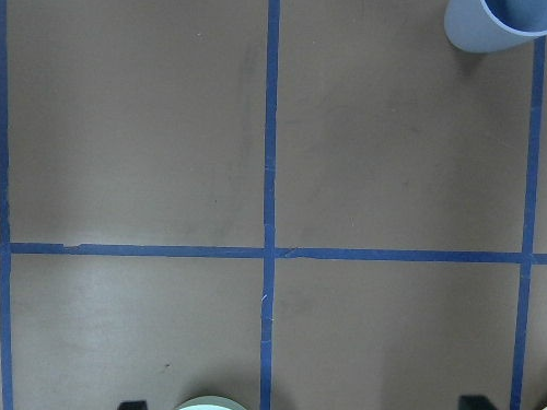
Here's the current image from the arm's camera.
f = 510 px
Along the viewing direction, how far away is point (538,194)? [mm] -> 466
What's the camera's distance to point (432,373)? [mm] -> 475
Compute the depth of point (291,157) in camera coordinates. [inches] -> 18.2
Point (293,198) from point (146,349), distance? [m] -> 0.198
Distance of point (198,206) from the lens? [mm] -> 464
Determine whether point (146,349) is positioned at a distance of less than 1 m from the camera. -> yep
